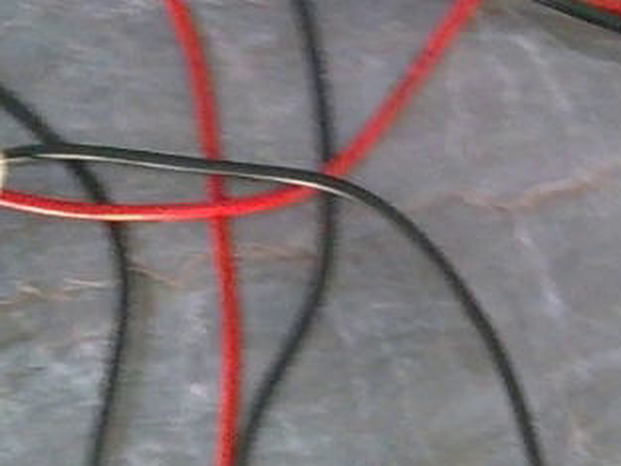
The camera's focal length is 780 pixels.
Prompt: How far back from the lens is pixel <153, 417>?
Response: 170 millimetres

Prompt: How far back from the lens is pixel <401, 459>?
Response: 165 millimetres

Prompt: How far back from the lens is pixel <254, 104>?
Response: 168 millimetres

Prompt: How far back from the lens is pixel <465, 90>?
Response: 164 millimetres

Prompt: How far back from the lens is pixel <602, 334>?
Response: 161 millimetres

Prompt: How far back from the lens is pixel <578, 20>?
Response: 162 millimetres

